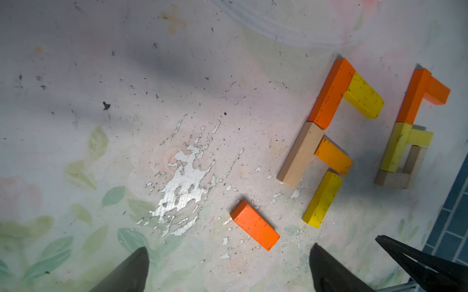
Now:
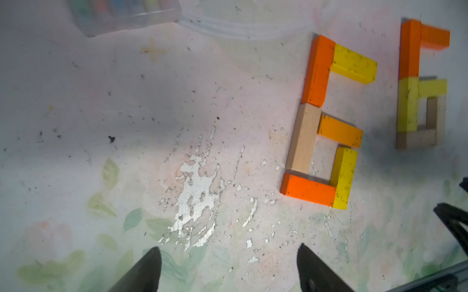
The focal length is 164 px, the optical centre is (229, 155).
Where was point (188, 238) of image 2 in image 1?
[167, 225]
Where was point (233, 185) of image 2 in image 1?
[224, 184]
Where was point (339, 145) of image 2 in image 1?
[329, 169]
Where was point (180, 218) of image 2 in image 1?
[164, 205]
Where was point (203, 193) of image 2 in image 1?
[193, 185]
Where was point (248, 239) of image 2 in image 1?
[225, 237]
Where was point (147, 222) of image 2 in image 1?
[129, 202]
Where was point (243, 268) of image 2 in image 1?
[214, 262]
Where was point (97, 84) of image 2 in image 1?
[101, 38]
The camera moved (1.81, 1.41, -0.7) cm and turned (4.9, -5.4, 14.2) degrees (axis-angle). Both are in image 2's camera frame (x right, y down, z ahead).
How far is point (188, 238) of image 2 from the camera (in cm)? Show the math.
In image 1: (167, 225)
Lens distortion: small, but non-square pixels can throw off triangulation
Depth ≈ 20.2 cm
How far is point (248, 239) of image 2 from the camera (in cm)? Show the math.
In image 1: (225, 237)
Lens distortion: small, but non-square pixels can throw off triangulation
Depth ≈ 22.8 cm
